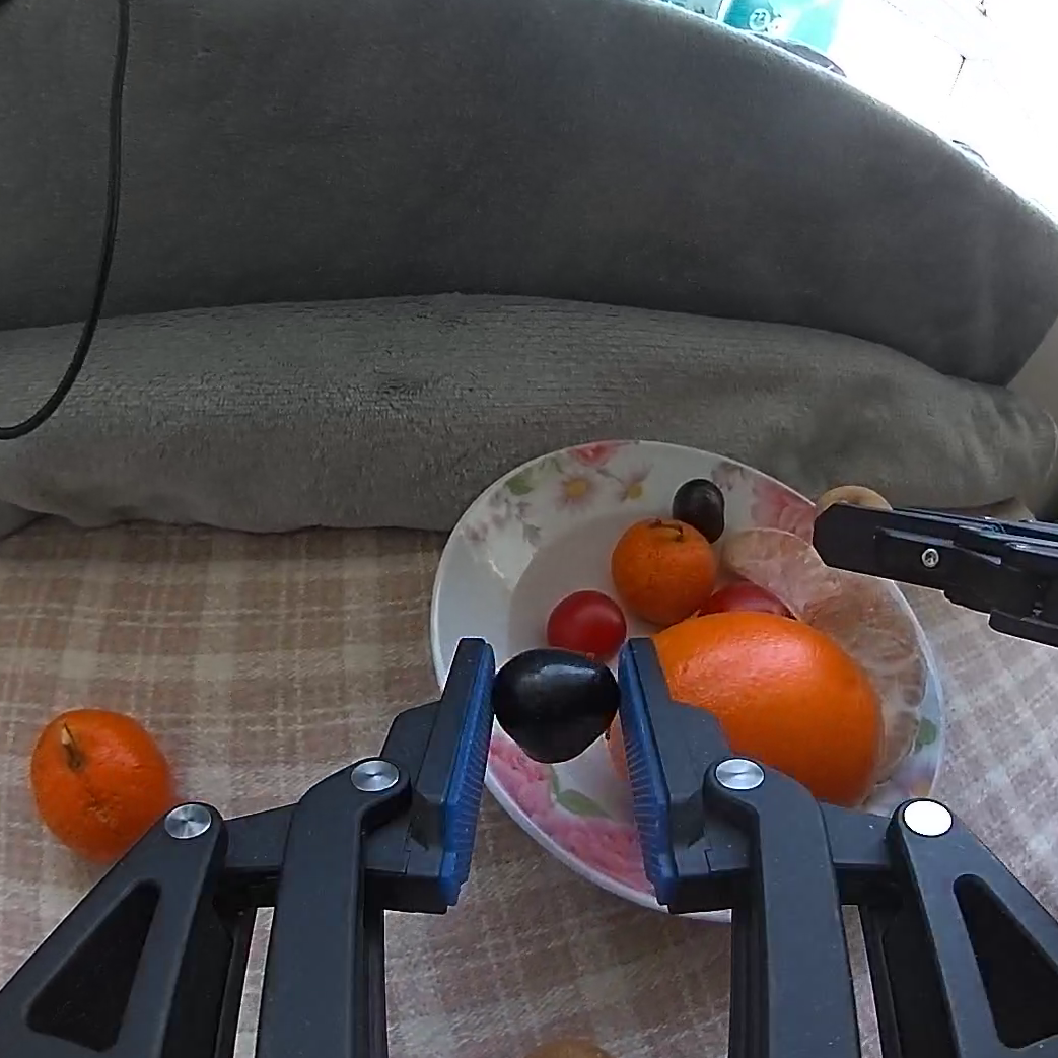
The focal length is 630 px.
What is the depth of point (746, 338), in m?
0.25
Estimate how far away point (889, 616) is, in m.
0.19
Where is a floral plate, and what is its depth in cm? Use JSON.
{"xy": [538, 539], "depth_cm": 21.3}
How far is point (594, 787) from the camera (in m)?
0.16
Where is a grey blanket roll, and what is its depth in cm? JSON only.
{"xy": [374, 411], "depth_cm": 19.0}
